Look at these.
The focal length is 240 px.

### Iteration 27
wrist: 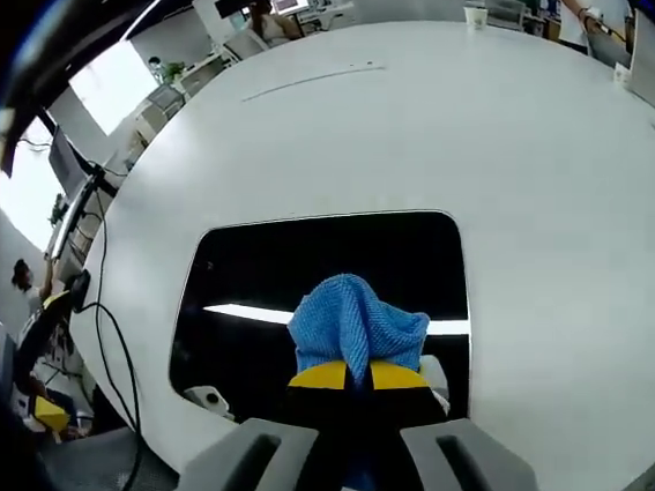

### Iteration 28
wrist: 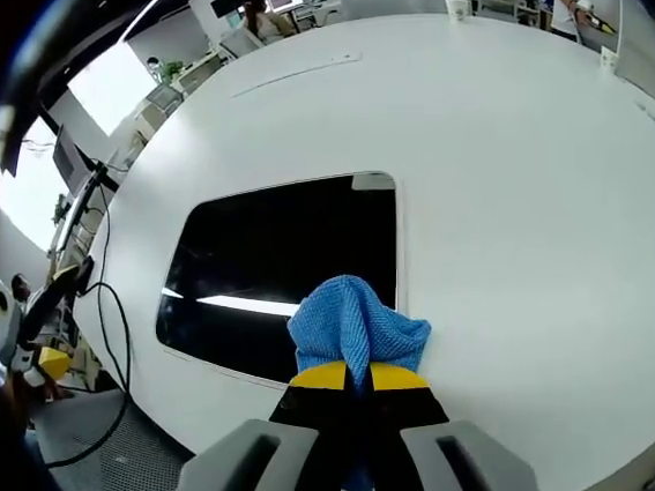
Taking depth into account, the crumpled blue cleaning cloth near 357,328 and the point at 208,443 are 16.3 centimetres apart.
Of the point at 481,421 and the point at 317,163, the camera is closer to the point at 481,421.
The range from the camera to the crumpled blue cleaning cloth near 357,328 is 10.5 centimetres.
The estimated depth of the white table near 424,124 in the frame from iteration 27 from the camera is 22.2 centimetres.
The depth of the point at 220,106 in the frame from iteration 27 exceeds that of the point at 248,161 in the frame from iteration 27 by 20.0 centimetres.
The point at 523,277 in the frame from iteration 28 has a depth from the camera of 11.8 centimetres.
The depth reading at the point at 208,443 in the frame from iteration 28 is 12.7 centimetres.
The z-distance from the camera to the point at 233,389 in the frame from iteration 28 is 14.6 centimetres.
